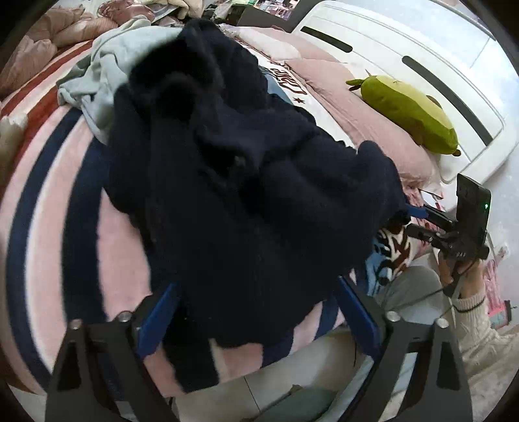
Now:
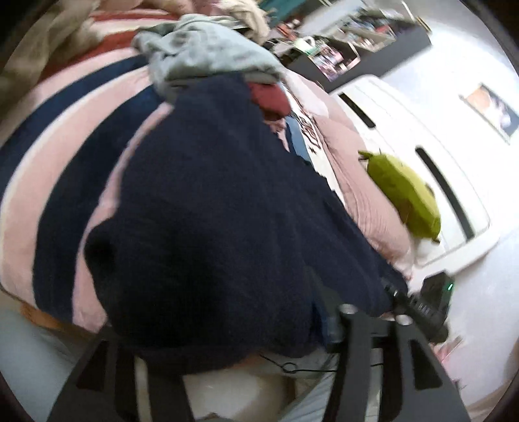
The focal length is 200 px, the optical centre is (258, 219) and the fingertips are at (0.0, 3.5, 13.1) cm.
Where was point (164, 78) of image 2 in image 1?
[99, 125]
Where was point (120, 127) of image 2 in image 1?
[83, 214]
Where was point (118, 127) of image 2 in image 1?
[80, 217]
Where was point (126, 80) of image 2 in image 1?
[68, 148]
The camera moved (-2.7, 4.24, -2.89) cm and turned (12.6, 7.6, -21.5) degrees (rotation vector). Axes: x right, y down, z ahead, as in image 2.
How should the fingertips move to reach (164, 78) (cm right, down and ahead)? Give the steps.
Match in image 1: (99, 125)
Lens distortion: too large to triangulate
Depth ≈ 16.8 cm
Right of the camera ≈ -10.9 cm
Down from the camera ≈ -16.2 cm
From the fingertips = (right, down, depth) − fingertips = (-10.9, -16.2, 16.8) − (0.0, 3.5, 13.1) = (-10.9, -19.7, 3.7) cm
Between the fingers? no
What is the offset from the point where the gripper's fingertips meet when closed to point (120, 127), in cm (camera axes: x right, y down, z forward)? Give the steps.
Match in image 1: (83, 214)
Lens distortion: too large to triangulate
Depth ≈ 12.3 cm
Right of the camera ≈ -11.5 cm
Down from the camera ≈ -7.6 cm
From the fingertips = (right, down, depth) − fingertips = (-11.5, -7.6, 12.3) − (0.0, 3.5, 13.1) = (-11.5, -11.1, -0.8) cm
Between the fingers? no
